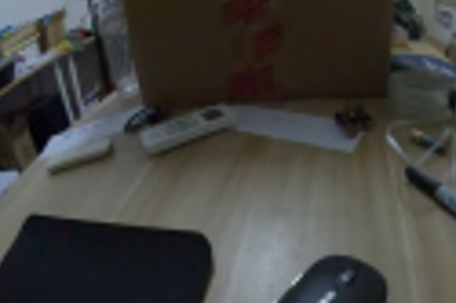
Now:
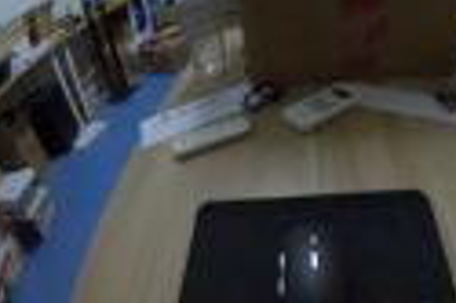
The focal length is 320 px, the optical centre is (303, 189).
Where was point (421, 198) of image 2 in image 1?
[203, 244]
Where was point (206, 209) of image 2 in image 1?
[29, 223]
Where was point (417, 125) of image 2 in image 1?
[284, 153]
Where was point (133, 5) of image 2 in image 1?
hidden
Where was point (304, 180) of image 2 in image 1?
[112, 206]
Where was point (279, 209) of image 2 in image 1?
[69, 231]
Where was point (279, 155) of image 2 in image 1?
[113, 177]
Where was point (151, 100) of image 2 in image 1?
hidden
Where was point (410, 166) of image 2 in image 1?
[233, 201]
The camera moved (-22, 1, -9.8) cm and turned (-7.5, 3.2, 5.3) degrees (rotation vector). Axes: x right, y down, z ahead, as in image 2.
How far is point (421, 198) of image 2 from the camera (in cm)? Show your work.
Match in image 1: (203, 244)
Lens distortion: too large to triangulate
Depth: about 33.9 cm
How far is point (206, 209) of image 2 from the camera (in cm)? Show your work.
Match in image 1: (29, 223)
Lens distortion: too large to triangulate
Depth: about 35.0 cm
